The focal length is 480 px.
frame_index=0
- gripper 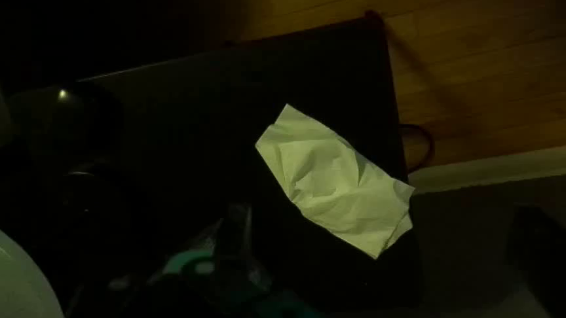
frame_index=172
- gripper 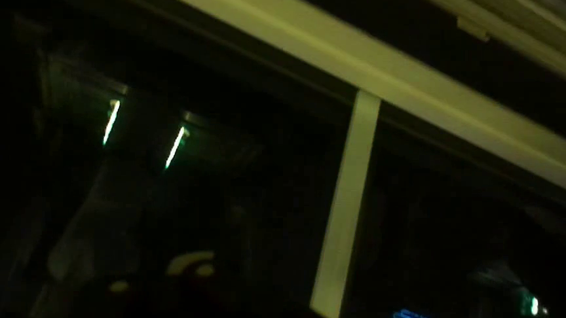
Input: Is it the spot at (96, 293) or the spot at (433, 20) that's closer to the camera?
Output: spot at (96, 293)
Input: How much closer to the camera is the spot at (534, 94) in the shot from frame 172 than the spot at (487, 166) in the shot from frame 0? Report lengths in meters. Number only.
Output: 0.779
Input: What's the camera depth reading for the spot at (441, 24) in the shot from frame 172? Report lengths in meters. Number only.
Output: 0.422
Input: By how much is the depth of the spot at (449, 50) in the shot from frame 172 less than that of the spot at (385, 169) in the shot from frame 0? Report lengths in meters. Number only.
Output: 0.205
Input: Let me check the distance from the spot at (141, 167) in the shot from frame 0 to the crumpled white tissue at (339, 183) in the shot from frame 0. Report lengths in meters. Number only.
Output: 0.281
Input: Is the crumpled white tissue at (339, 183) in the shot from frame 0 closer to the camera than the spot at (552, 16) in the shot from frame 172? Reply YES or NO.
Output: NO
